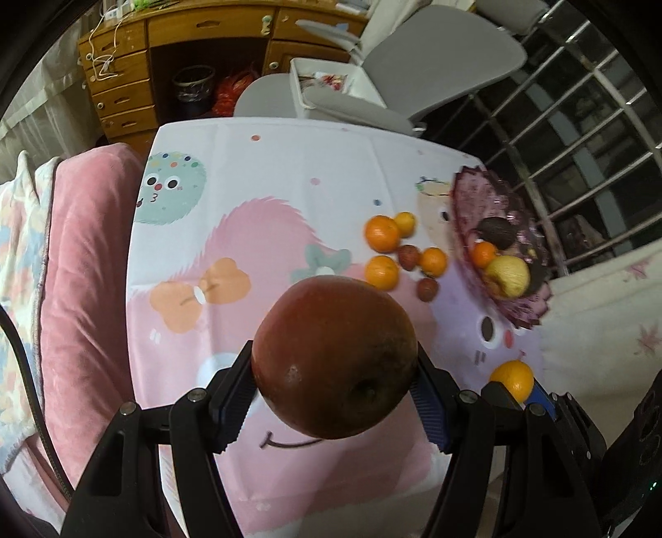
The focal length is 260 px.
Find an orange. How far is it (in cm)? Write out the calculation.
Pixel: (382, 234)
Endpoints: (364, 234), (399, 234)
Apparent span = 399 − 364 = 35 px
Real span ≈ 4.2 cm
Depth = focal length × real span ÷ apparent span = 260 × 4.2 ÷ 35 = 31.2 cm
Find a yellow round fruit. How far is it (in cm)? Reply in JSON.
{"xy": [405, 219], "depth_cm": 30.7}
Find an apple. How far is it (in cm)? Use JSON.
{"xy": [336, 346], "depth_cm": 7.5}
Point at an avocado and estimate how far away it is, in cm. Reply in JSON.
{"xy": [495, 230], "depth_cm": 35.3}
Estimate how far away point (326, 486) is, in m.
0.217
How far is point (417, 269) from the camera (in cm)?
32.8
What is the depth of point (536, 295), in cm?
33.7
